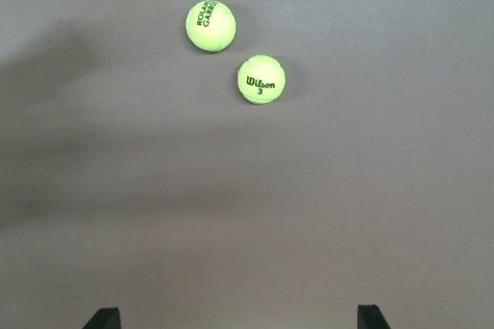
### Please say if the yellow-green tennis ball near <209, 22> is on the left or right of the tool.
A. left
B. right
A

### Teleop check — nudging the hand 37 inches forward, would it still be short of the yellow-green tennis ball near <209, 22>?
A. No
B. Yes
A

